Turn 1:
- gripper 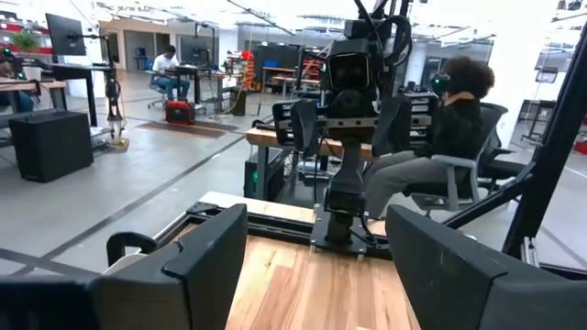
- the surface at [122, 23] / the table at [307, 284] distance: 6.17 meters
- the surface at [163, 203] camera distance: 2.55 meters
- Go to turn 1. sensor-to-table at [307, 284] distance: 0.57 meters
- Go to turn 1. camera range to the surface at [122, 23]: 5.16 meters
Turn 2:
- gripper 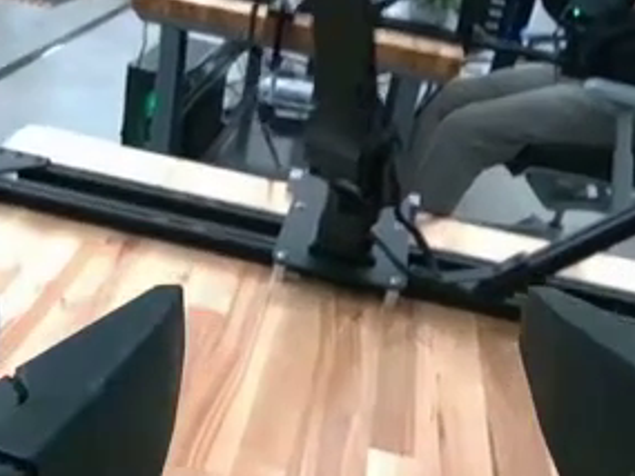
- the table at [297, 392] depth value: 0.55 meters
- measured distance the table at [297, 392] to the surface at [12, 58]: 3.30 meters
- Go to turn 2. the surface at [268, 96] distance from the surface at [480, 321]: 2.18 meters
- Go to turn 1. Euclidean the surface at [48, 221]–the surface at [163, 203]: 0.79 meters
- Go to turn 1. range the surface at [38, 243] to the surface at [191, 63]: 4.07 meters
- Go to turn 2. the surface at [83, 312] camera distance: 0.59 meters
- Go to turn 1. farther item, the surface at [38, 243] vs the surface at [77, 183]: The surface at [77, 183]
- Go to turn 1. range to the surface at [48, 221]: 2.14 meters
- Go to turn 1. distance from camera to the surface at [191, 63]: 5.24 meters
